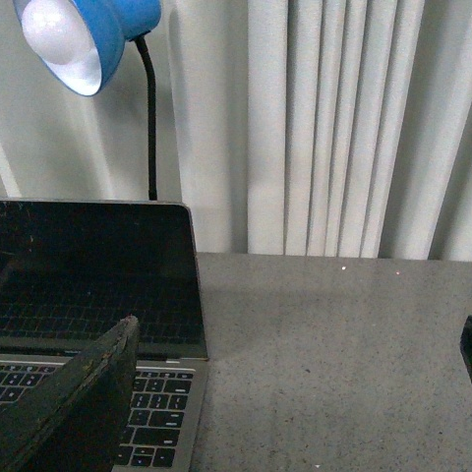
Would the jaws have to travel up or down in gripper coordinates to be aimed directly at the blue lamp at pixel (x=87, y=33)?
Up
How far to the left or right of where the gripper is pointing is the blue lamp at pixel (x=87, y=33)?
Left by 6.6 in
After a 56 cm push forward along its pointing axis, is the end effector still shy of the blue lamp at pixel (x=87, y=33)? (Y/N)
N
